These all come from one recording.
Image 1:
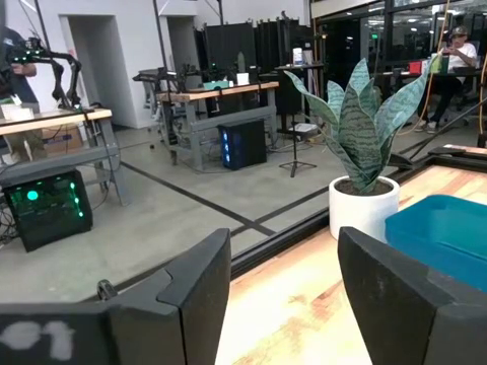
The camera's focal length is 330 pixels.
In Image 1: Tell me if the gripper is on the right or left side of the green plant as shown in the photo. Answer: left
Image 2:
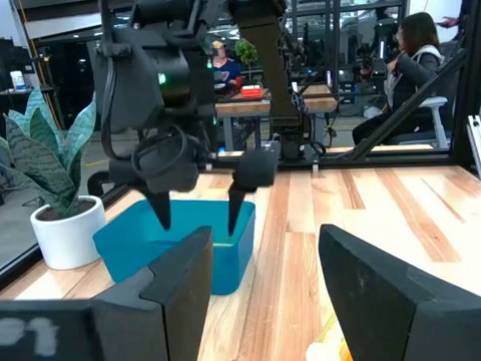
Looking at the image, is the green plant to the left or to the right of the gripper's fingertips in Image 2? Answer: left
